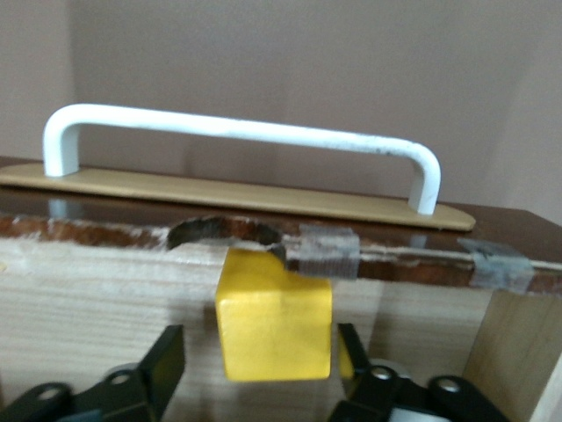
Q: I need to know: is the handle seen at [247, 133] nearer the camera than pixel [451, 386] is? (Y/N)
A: N
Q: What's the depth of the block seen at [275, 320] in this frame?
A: 14.3 centimetres
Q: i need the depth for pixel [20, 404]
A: 9.7 centimetres
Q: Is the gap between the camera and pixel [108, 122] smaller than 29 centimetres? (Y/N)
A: Y
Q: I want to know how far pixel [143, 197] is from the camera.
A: 13.1 centimetres
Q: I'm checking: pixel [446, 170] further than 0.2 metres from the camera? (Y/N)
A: Y
